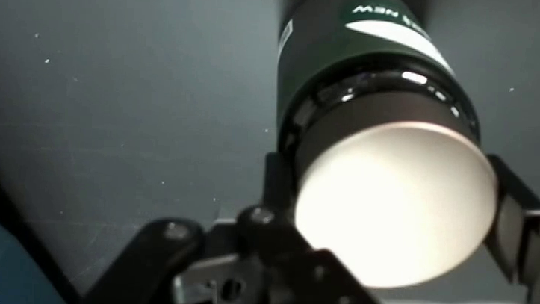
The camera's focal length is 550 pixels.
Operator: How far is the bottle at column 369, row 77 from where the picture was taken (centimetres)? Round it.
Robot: About 15 cm
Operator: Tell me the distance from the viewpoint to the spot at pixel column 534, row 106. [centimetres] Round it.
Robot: About 26 cm
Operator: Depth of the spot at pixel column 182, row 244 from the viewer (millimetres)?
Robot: About 112 mm
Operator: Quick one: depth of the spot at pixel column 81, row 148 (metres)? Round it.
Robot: About 0.29 m
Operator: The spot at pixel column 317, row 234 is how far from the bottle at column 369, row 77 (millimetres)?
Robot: About 45 mm
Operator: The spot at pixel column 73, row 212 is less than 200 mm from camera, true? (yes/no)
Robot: No
